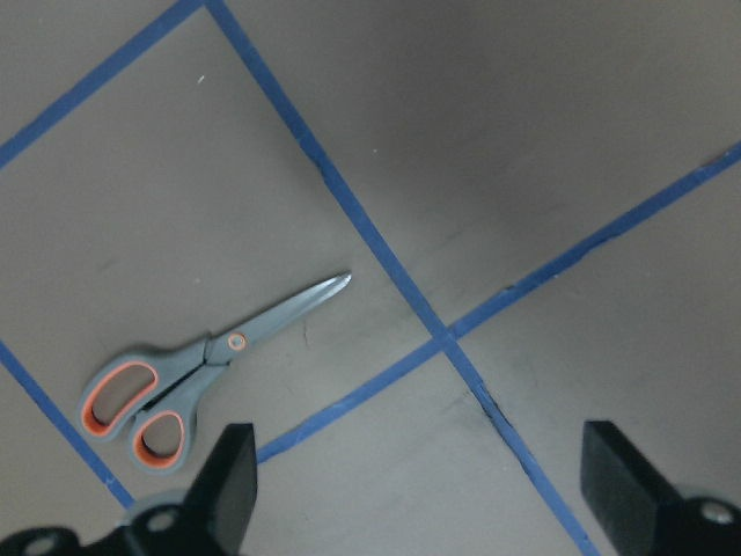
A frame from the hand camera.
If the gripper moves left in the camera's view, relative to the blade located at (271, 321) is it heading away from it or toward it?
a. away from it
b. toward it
b
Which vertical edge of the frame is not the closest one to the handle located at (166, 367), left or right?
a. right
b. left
a
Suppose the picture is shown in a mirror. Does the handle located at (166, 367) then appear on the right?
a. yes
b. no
a
